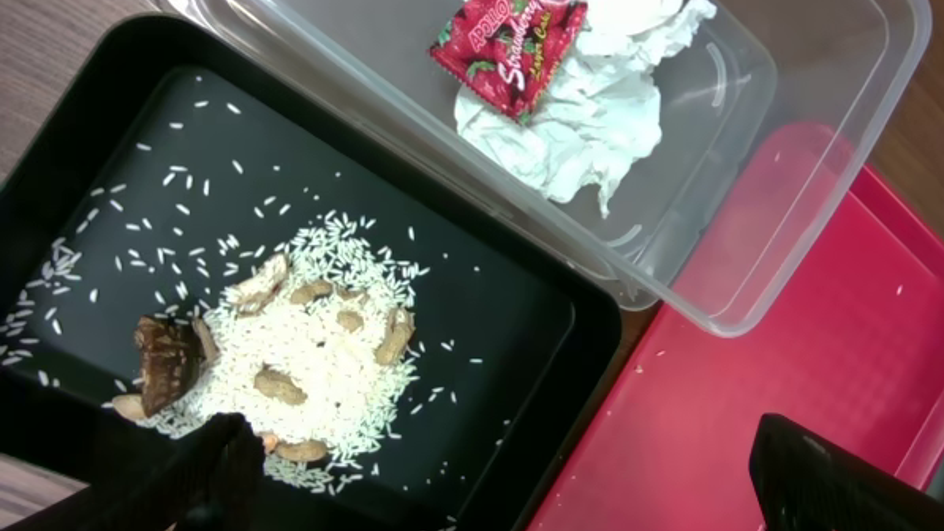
sideways move to the red wrapper located at x=509, y=40 (cm; use signs: + is right) ... 0.2
viewer distance to the red wrapper located at x=509, y=40 (cm) ... 25.2
Hand cam up/down from the gripper's centerline for the red wrapper located at x=509, y=40 ... up
